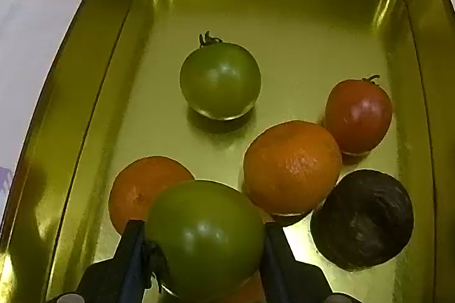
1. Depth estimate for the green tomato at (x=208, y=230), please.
10cm from the camera.
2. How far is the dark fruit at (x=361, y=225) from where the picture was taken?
That's 13cm.
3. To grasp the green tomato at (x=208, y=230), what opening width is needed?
Probably around 3cm.
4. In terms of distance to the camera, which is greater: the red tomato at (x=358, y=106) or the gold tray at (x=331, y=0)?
That's the gold tray.
